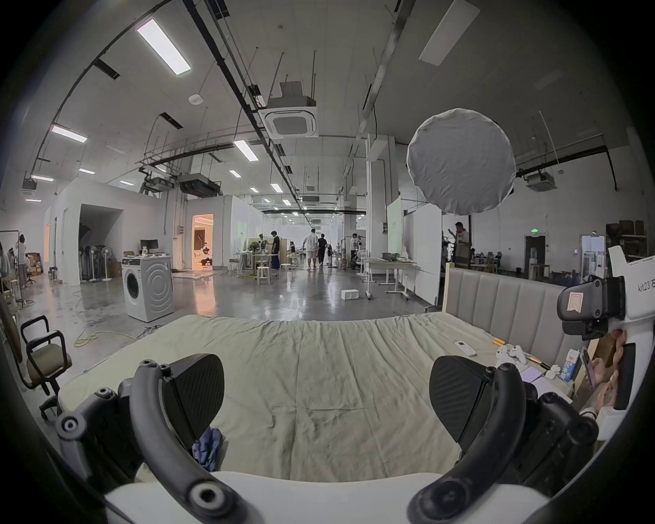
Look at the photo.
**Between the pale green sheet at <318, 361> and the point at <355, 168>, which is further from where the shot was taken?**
point at <355, 168>

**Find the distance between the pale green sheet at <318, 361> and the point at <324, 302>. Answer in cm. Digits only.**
268.2

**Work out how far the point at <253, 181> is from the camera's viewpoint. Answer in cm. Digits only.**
775.0

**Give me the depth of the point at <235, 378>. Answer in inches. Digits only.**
23.0

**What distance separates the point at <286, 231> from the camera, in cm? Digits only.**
797.2

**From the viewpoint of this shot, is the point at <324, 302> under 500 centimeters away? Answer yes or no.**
yes

